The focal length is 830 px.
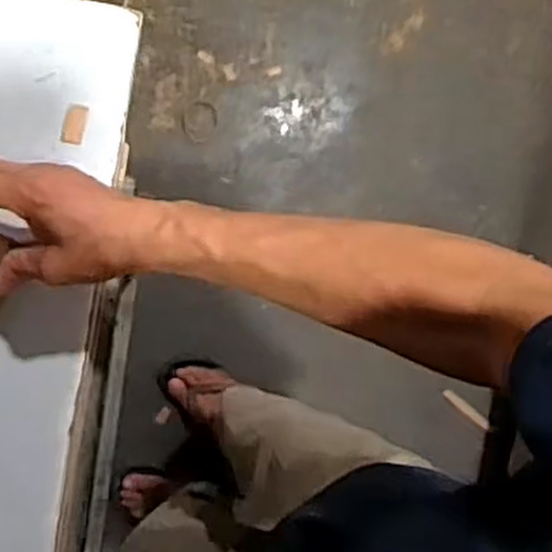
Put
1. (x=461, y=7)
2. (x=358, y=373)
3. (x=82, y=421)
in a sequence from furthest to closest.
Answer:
(x=461, y=7)
(x=358, y=373)
(x=82, y=421)

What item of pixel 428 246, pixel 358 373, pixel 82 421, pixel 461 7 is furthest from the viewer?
pixel 461 7

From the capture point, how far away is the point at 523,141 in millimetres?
1597

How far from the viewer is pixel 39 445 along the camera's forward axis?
613mm

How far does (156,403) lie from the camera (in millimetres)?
1501

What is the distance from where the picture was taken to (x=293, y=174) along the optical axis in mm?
1592

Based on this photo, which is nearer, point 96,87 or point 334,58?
point 96,87

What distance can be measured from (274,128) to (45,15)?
3.116 ft

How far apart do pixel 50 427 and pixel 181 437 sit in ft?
3.011

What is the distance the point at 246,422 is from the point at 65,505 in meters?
0.359

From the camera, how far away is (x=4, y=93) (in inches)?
25.43

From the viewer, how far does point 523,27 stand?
1.683 m

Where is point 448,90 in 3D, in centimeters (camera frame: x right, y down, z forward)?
(34.2, -36.7, 163.9)

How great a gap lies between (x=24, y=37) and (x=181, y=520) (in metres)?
0.671

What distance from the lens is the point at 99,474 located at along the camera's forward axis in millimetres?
1372

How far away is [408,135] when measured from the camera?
1614 mm

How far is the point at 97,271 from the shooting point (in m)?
0.530

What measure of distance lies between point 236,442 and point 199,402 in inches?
21.43

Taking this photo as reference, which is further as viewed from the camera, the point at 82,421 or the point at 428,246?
the point at 82,421

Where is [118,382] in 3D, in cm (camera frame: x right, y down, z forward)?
(-26.3, 17.7, 139.2)

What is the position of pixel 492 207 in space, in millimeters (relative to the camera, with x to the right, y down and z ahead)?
(412, -130, 1573)

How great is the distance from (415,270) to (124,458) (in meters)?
1.130

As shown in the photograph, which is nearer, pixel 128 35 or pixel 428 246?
pixel 428 246
